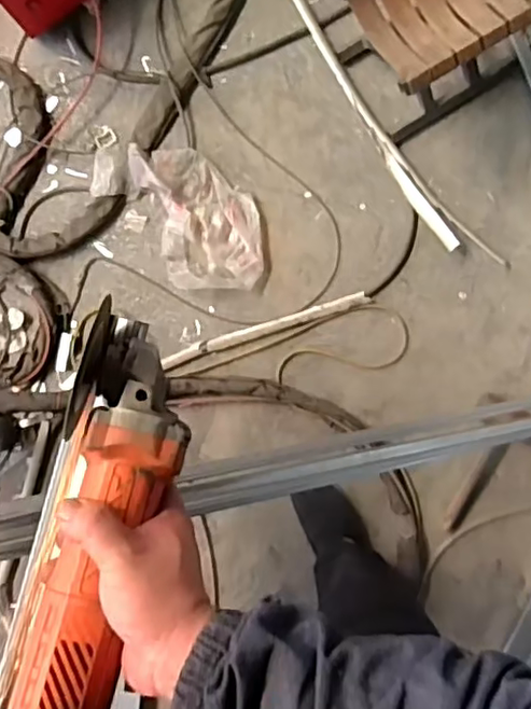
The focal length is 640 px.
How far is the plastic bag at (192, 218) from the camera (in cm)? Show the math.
Edge pixels: (176, 148), (232, 291)
Physical size ~ 32.7 cm
Size in pixels = sqrt((232 - 176)**2 + (291 - 148)**2) = 154 px
Depth = focal length * physical size / size in pixels = 640 * 32.7 / 154 = 135.9 cm
